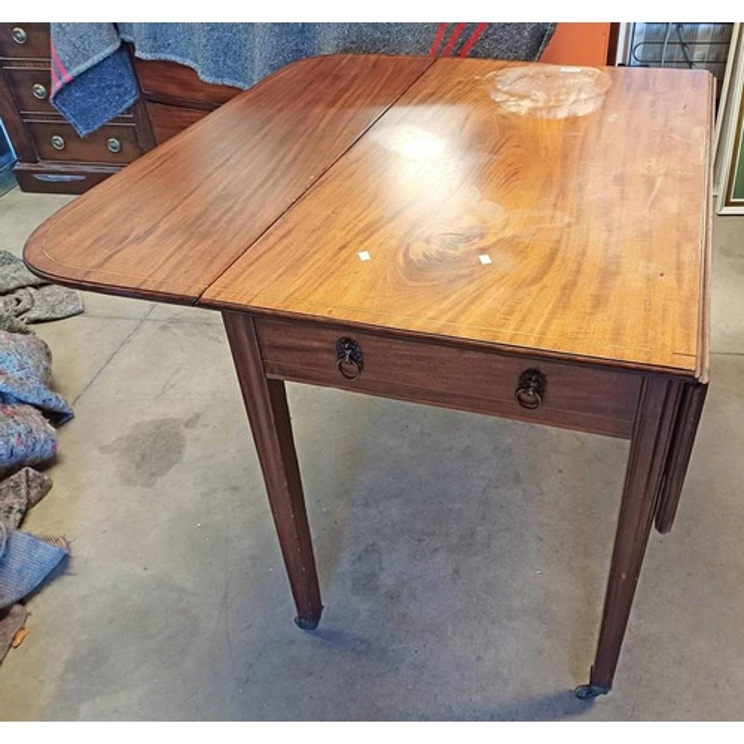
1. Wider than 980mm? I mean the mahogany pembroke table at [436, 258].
nope
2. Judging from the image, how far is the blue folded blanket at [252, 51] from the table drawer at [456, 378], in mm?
1380
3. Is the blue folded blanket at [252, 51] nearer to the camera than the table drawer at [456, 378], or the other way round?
table drawer
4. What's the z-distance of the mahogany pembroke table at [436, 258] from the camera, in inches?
49.7
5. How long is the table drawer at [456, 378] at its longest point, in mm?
425
